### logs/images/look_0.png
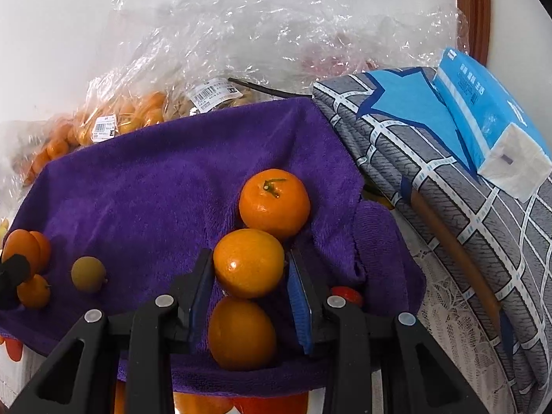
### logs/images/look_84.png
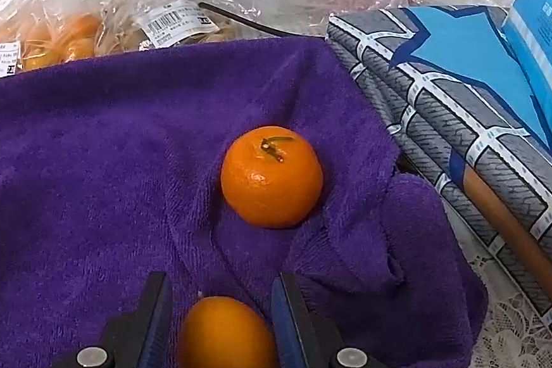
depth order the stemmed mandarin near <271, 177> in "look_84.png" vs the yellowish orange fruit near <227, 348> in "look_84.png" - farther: The stemmed mandarin.
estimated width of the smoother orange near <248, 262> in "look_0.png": 3 cm.
